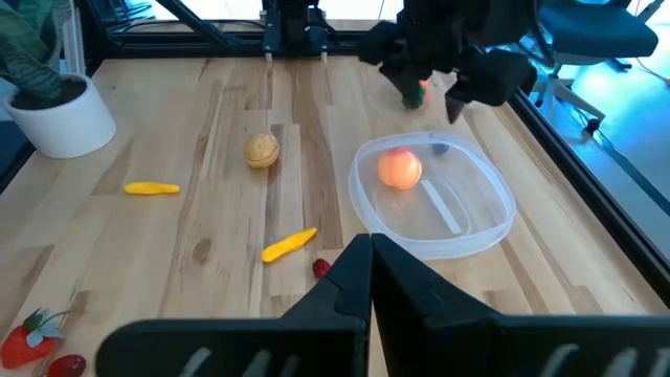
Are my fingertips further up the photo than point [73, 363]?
Yes.
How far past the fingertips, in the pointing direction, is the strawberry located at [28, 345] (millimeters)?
Along the tool axis, the strawberry located at [28, 345] sits beyond the tool tip by 117 mm.
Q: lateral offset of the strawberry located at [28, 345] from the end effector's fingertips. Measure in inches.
The horizontal offset in the image from the tool tip to the strawberry located at [28, 345] is 10.4 in to the left.
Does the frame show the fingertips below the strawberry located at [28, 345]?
No.
